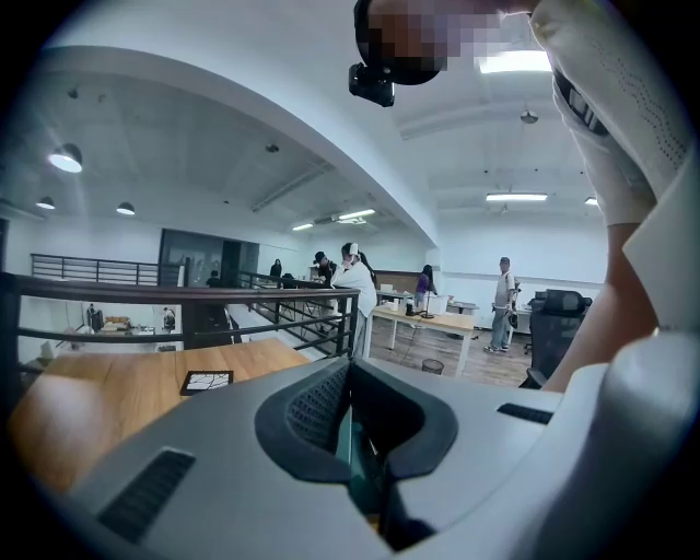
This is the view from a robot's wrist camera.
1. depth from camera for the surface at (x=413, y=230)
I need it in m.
3.38 m.
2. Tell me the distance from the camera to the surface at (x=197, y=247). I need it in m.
4.51 m.
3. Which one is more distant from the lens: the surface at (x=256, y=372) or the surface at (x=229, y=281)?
The surface at (x=229, y=281).
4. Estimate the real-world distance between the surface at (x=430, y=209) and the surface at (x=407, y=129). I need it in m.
1.95 m.
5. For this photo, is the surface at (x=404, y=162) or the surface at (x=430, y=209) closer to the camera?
The surface at (x=404, y=162).
